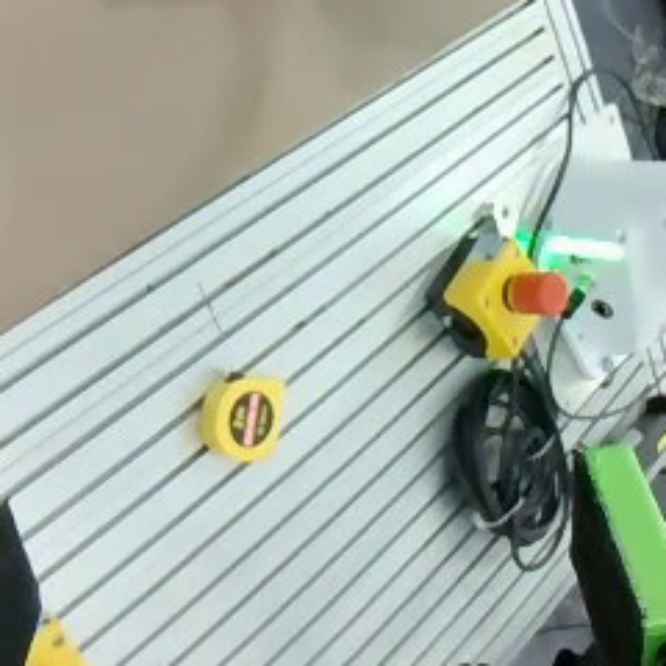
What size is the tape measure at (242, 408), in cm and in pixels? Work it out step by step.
True size ≈ 5.6 cm
Edge pixels: (236, 458), (247, 378)
Size in the image = √((247 - 236)² + (458 - 378)²) = 81 px
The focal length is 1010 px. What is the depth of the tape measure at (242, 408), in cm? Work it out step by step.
Depth = focal length × true size / size in the image = 1010 × 5.6 / 81 = 69.8 cm
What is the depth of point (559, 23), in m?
0.97
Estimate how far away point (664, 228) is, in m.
0.85
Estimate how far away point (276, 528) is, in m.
0.74
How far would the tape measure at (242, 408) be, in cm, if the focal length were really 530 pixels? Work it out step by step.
Depth = focal length × true size / size in the image = 530 × 5.6 / 81 = 36.6 cm
